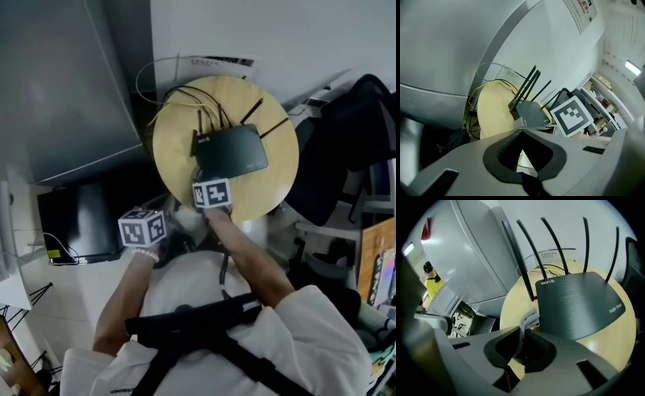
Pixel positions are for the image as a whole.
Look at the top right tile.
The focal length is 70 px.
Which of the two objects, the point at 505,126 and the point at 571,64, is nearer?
the point at 505,126

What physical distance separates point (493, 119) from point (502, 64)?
44.3 centimetres

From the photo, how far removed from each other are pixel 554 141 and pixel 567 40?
86.6 centimetres

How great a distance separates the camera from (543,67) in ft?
2.12

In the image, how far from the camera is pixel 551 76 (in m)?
0.77

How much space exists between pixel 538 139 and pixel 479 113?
0.22m

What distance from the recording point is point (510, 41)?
399 millimetres

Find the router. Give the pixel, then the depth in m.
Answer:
(531, 111), 0.355 m

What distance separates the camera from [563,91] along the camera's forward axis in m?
0.94

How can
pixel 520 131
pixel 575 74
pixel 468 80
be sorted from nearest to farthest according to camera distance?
pixel 520 131 < pixel 468 80 < pixel 575 74

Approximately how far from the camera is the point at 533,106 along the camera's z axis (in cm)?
42.1

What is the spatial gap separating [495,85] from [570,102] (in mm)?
381

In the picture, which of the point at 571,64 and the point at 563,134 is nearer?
the point at 563,134

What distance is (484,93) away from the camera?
294mm

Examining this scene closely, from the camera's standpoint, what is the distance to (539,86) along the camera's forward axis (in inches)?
32.51

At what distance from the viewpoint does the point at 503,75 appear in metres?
0.57

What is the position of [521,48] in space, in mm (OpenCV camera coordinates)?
(-9, -384, 457)

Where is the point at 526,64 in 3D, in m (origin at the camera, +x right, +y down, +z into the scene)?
(0.038, -0.297, 0.572)
